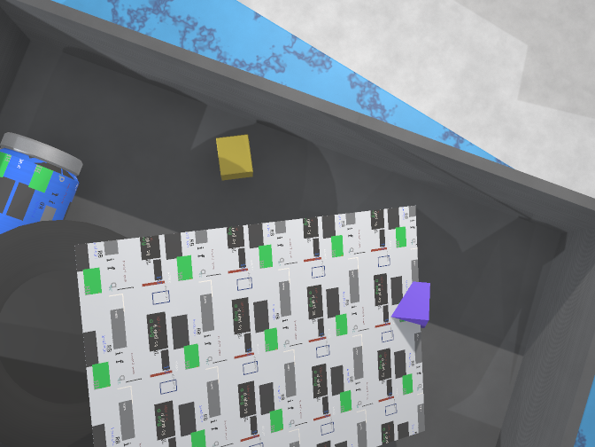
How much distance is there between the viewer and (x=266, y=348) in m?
0.513

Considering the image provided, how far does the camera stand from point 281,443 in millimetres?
526

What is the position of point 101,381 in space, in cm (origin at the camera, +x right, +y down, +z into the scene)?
(-13.8, 11.1, 45.0)

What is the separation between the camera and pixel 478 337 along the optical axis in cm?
65.7

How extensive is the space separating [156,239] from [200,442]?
0.524 ft

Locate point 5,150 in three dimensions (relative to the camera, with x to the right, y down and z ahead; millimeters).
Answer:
(-260, -65, 567)

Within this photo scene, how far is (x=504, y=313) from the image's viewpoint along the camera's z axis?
0.661 m

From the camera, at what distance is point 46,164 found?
56.8 centimetres

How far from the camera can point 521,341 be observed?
0.660 m

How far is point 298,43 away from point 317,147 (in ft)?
0.373

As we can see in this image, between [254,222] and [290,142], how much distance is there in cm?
9.0

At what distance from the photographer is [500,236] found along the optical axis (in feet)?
2.194

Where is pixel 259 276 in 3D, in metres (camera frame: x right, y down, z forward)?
(-0.030, 0.042, 0.507)

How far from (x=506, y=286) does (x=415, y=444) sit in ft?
0.601

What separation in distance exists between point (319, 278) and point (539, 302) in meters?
0.267

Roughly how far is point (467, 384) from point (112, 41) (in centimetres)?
47.1

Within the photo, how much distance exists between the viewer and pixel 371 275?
0.560 m

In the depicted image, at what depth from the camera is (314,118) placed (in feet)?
1.882
